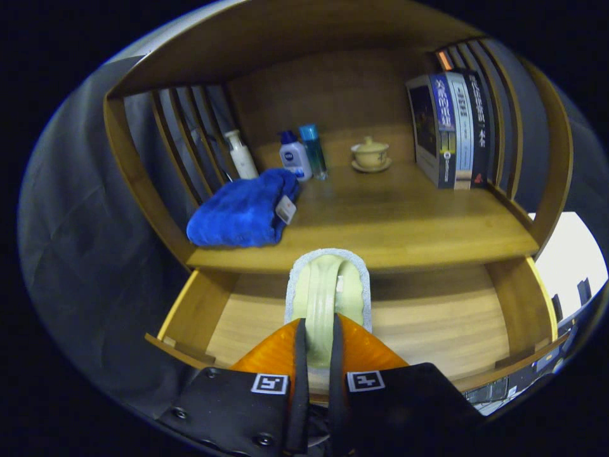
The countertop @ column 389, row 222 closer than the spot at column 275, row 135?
Yes
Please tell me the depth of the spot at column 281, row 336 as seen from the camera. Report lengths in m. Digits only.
0.10
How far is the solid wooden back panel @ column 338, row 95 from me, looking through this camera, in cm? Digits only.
38
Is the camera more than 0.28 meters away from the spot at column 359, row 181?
Yes
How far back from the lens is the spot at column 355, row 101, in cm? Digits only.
38
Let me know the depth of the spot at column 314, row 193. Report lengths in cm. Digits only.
41
